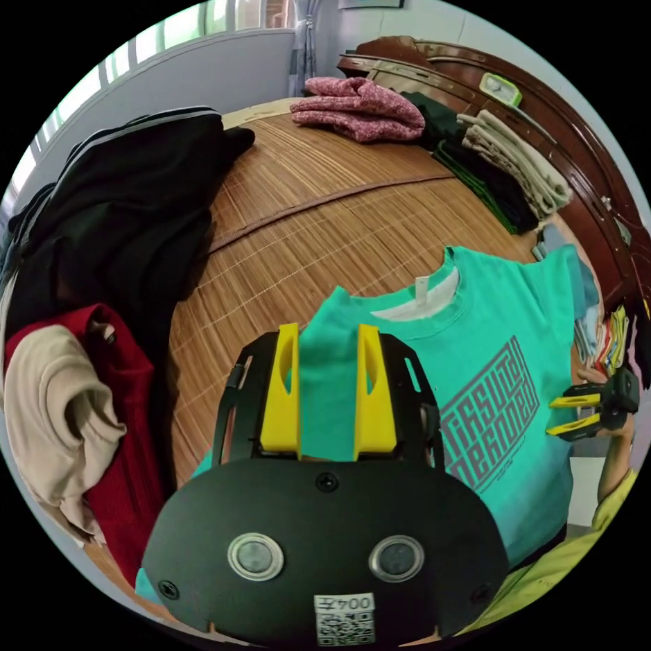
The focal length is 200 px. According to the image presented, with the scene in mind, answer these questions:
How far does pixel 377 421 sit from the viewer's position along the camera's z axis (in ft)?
0.224

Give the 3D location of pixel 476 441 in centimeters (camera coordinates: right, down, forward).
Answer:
(20.3, 15.5, 18.4)

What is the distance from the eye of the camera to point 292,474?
1.82 inches

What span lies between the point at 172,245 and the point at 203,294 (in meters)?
0.078

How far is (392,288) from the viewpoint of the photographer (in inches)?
9.80

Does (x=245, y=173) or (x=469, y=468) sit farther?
(x=245, y=173)

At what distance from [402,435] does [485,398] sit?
0.805 feet

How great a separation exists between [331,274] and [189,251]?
0.194 meters

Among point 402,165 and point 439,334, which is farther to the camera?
point 402,165

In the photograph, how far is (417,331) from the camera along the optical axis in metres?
0.225

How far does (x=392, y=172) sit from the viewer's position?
341 mm

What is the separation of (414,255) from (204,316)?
309 mm

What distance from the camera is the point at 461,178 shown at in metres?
0.376

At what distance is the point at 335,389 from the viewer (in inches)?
7.92

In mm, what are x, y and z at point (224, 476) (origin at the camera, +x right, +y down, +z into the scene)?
(-30, 45, 43)

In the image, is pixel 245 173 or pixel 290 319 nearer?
pixel 290 319

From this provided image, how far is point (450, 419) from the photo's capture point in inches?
7.68

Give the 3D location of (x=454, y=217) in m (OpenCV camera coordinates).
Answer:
(0.266, -0.225, 0.316)

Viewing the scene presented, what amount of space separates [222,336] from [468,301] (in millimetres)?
341

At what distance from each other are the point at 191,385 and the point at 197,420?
0.042 metres

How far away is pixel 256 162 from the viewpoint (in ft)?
1.082
